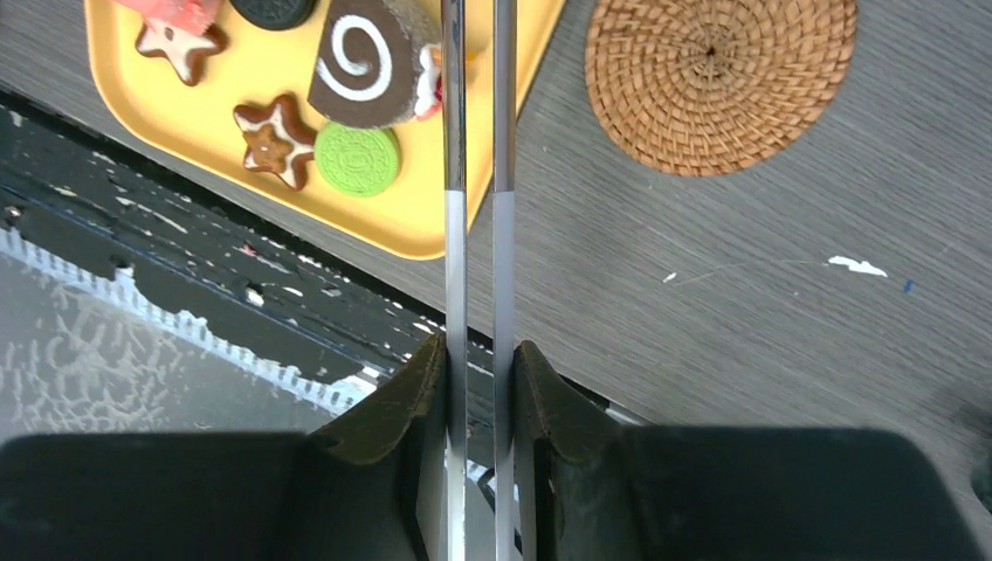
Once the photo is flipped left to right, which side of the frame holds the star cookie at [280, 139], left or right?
Right
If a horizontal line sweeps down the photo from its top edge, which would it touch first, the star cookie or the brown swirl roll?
The brown swirl roll
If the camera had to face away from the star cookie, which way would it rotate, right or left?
Right
